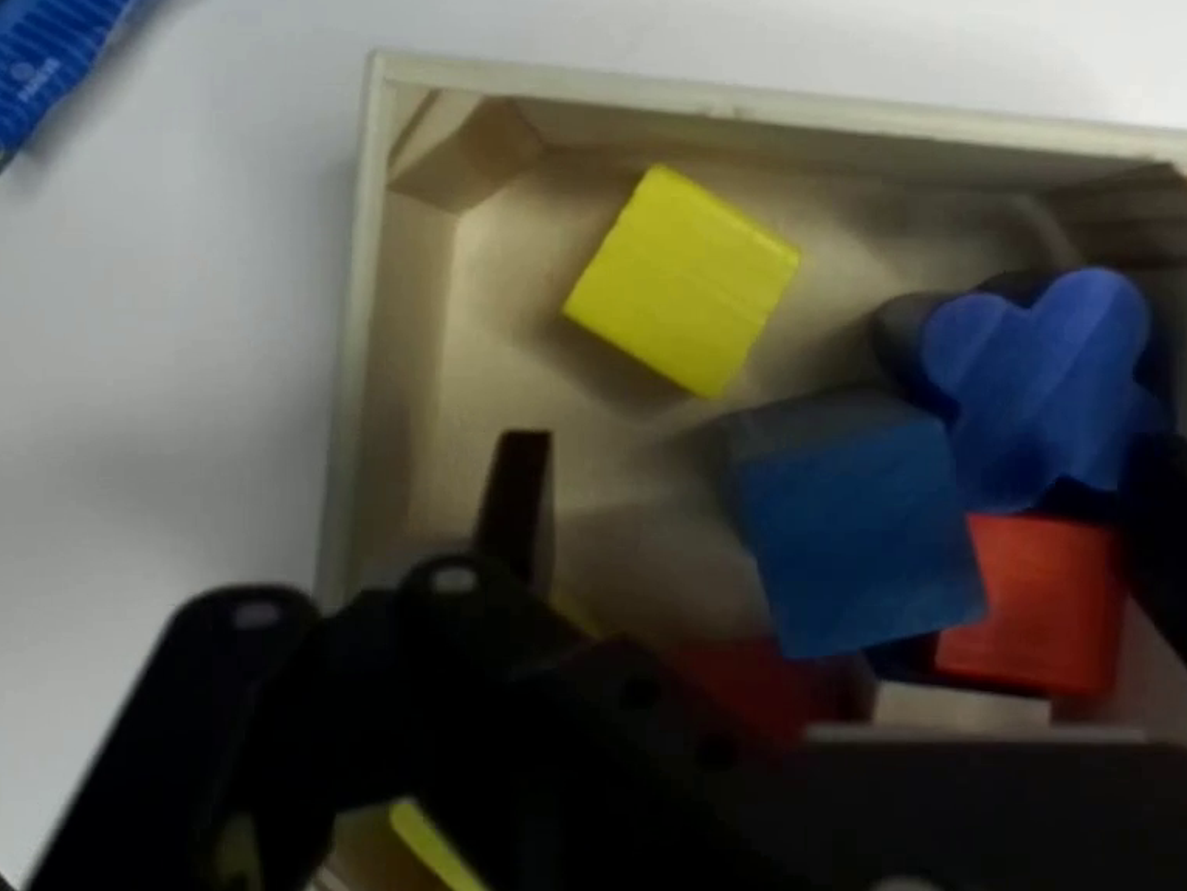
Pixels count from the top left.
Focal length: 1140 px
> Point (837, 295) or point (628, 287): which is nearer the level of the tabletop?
point (837, 295)
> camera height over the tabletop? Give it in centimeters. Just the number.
22.1
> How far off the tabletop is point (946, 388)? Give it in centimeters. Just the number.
4.3
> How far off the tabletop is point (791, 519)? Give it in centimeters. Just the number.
6.3
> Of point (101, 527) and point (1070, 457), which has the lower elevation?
point (101, 527)
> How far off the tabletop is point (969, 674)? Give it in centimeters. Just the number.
3.3
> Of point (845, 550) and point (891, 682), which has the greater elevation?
point (845, 550)
